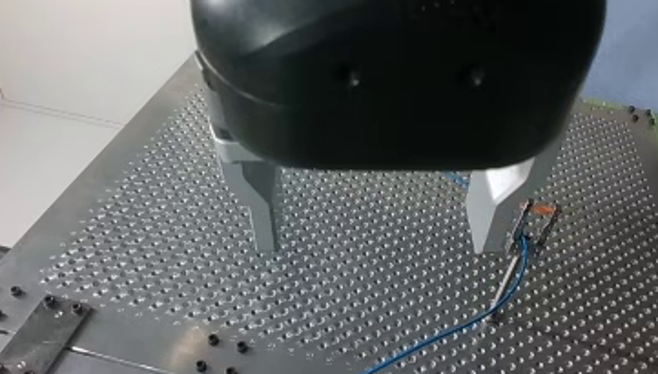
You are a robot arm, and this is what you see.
1. How far is it from pixel x=95, y=57 over to the post at x=509, y=270? No need to be exact. Reply in plain English.
Estimated: 1644 mm.
2. distance from camera to the post at x=509, y=270? No need to be exact. Reply in plain English.
The post at x=509, y=270 sits about 554 mm away.
3. please estimate depth for pixel x=11, y=276
No need to be exact. Reply in plain English.
588 mm or so.
4. Please tell me the depth of pixel x=155, y=83 as seen from the camera. No need to be exact. Reply in plain English.
Somewhere near 1829 mm.
5. Which of pixel x=487, y=353 and pixel x=95, y=57 is at the greater distance from the camera? Reply in plain English.
Looks like pixel x=95, y=57.
6. Please determine whether pixel x=569, y=225 is closer to the camera than pixel x=102, y=353. Write 1 for yes and 0 for no.
0
